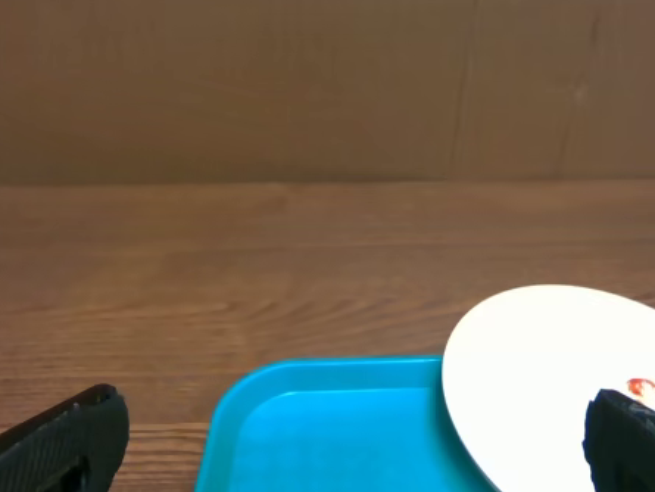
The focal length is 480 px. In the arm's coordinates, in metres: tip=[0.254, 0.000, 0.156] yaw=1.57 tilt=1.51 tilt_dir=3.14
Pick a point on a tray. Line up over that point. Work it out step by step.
Tray: pixel (326, 432)
Where the gripper would land: below the picture
Offset right in the picture: about -0.014 m
Offset up in the picture: about 0.125 m
Picture right, in the arm's axes = (cos(yaw), sin(yaw)) = (cos(1.57), sin(1.57)) = (0.001, 1.000)
Picture up, in the arm's axes = (-sin(yaw), cos(yaw)) = (-1.000, 0.001)
Move = offset right * picture right + offset up * picture up = -0.014 * (0.001, 1.000) + 0.125 * (-1.000, 0.001) = (-0.125, -0.014) m
Goal = tip + move = (0.254, 0.000) + (-0.125, -0.014) = (0.129, -0.014) m
Length of the move = sqrt((-0.125)^2 + (-0.014)^2) = 0.126 m
Lined up before moving (within 0.02 m)? 0.126 >= 0.02, so no
